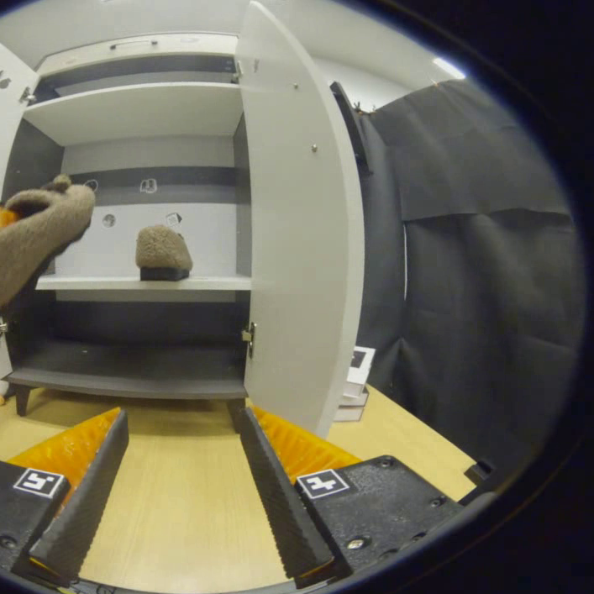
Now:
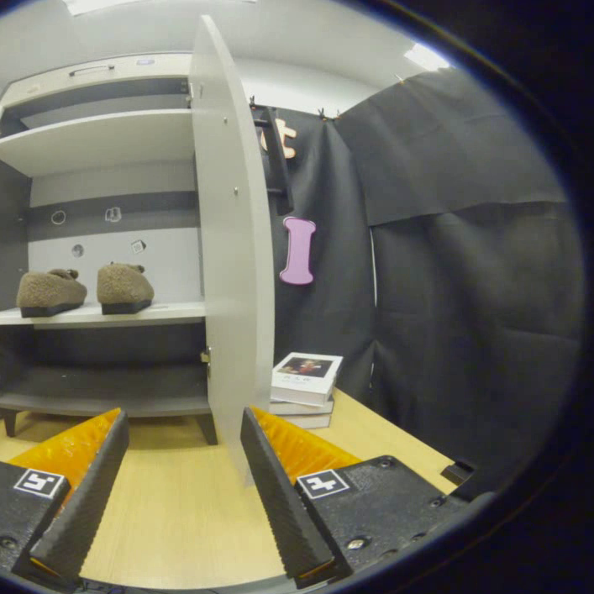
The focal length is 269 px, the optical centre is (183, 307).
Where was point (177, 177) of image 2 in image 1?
[217, 153]
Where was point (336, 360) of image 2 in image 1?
[369, 352]
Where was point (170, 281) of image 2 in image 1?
[207, 255]
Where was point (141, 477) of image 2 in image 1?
[163, 465]
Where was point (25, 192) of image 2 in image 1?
[56, 160]
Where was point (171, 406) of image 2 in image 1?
[202, 388]
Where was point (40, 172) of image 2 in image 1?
[73, 141]
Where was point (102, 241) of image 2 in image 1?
[136, 212]
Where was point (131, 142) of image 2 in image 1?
[173, 113]
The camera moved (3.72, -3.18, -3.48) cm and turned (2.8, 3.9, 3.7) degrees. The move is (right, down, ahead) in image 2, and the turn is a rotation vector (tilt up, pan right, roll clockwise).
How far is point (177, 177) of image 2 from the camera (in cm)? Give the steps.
Same point in image 1: (217, 153)
Lens distortion: too large to triangulate
Estimated depth: about 65.8 cm
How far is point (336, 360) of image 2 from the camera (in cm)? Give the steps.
Same point in image 1: (369, 352)
Lens distortion: too large to triangulate
Estimated depth: about 63.4 cm
